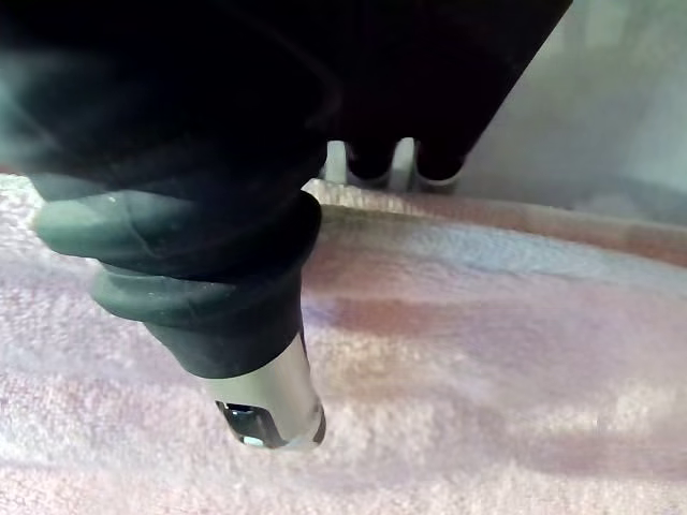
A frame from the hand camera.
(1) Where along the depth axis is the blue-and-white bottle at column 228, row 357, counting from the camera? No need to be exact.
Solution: Not in the image
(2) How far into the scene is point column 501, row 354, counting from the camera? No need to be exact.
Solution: 14 centimetres
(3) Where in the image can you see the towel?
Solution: column 482, row 322
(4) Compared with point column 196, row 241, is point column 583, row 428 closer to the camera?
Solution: Nope
